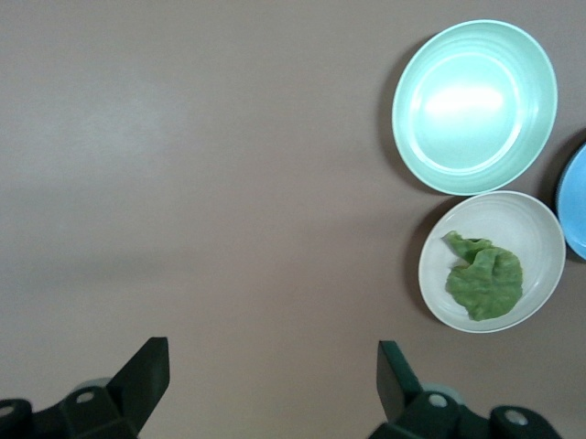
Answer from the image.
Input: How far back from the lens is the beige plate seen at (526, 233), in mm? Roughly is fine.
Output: Roughly 478mm
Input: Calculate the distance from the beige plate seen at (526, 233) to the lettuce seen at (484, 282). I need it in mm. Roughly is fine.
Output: Roughly 88mm
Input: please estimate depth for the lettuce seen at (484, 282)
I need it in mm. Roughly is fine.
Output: Roughly 474mm
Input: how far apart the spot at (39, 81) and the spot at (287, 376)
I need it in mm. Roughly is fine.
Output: Roughly 493mm
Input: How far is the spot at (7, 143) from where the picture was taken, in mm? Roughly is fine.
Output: Roughly 420mm
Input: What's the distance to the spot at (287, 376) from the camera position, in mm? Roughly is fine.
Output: Roughly 518mm
